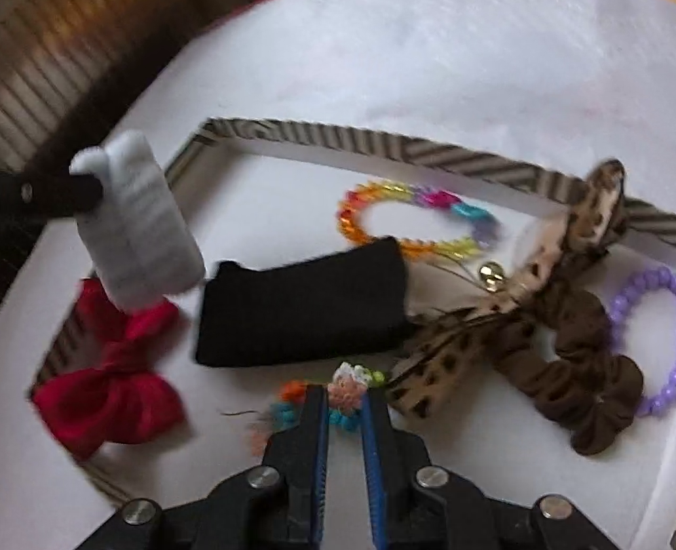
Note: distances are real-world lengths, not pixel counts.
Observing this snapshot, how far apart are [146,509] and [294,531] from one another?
30 millimetres

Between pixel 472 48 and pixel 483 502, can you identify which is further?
pixel 472 48

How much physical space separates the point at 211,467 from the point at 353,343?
0.313 ft

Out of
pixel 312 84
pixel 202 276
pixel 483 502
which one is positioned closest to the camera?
pixel 483 502

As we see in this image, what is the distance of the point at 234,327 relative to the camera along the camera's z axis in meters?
0.177

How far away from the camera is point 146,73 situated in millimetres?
469

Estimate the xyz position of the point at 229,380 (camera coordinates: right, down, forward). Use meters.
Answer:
(-0.055, 0.053, 0.195)

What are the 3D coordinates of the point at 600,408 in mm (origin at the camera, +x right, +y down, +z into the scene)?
(106, 52, 129)

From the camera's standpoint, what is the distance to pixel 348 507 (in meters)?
0.151

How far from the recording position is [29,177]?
115 mm

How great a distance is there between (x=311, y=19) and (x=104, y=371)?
1.029ft

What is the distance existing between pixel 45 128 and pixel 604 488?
23.41 inches

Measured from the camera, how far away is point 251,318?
0.177m

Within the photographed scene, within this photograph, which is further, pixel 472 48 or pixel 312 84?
pixel 312 84

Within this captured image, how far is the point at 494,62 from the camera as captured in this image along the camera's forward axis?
23.0 cm

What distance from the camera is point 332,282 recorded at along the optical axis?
174 millimetres

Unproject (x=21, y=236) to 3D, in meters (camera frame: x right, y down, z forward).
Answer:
(-0.388, -0.053, 0.379)

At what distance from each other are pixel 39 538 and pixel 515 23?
0.489m

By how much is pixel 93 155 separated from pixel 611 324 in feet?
0.818

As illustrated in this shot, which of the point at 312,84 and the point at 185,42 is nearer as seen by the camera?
the point at 312,84

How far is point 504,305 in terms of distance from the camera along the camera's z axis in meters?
0.157

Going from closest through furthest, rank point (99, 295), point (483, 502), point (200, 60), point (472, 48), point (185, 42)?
1. point (483, 502)
2. point (99, 295)
3. point (472, 48)
4. point (200, 60)
5. point (185, 42)

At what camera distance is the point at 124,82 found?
1.462 feet
